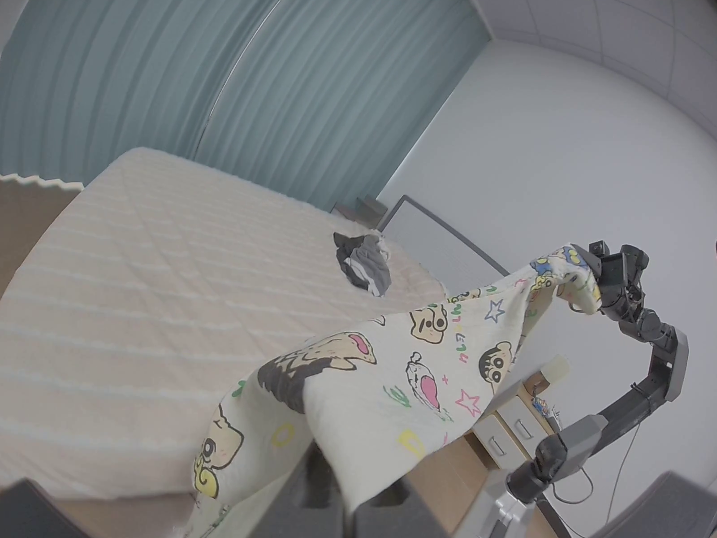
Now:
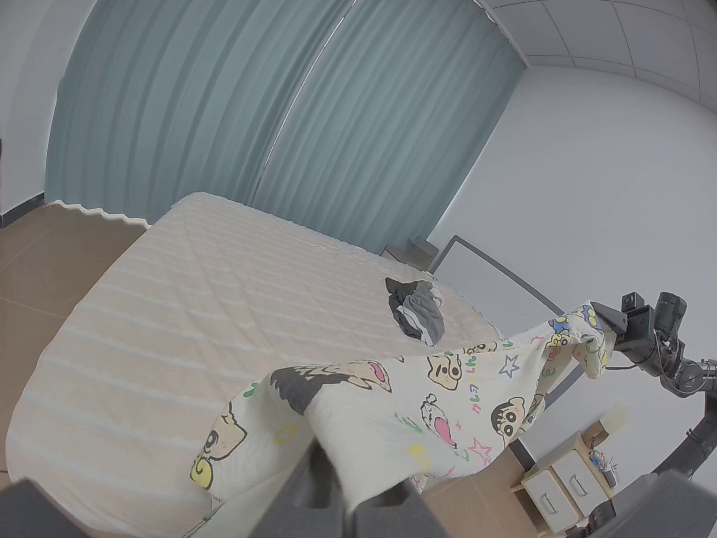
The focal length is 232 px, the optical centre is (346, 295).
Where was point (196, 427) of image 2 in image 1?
[143, 374]
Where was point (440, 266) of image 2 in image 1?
[388, 224]
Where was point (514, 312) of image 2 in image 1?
[458, 268]
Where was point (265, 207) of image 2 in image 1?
[209, 162]
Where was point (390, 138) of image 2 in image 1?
[343, 94]
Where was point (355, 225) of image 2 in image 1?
[303, 181]
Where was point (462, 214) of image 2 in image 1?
[413, 174]
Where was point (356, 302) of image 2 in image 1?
[302, 254]
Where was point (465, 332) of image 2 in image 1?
[411, 285]
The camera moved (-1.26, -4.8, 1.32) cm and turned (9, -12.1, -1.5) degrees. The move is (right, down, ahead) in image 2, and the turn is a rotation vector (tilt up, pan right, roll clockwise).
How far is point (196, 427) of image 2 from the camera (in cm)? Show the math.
Same point in image 1: (143, 374)
Lens distortion: too large to triangulate
Depth ≈ 29.2 cm
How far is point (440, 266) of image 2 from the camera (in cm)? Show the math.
Same point in image 1: (388, 224)
Lens distortion: small
Corrected for the turn = (388, 224) rotated by (-9, 12.1, 1.5) degrees = (440, 261)
Shift in y = 261 - 266 = -5 px, too small to triangulate
Depth ≈ 203.9 cm
